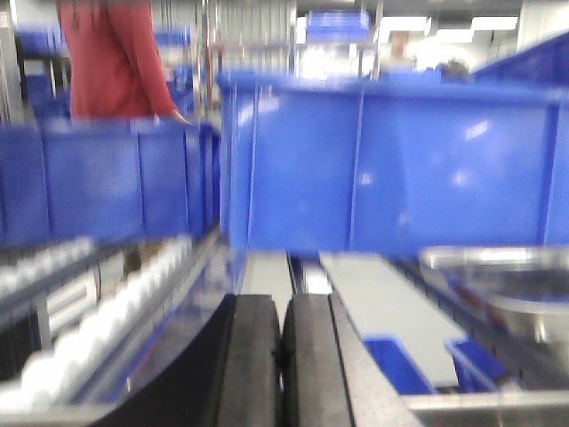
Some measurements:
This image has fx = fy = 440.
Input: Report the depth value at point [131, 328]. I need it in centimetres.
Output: About 38.1 centimetres
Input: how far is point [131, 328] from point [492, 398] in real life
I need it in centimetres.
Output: About 27.8 centimetres
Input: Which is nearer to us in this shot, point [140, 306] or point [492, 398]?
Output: Point [492, 398]
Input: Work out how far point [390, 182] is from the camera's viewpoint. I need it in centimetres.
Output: About 44.7 centimetres
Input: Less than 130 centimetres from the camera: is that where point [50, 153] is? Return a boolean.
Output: True
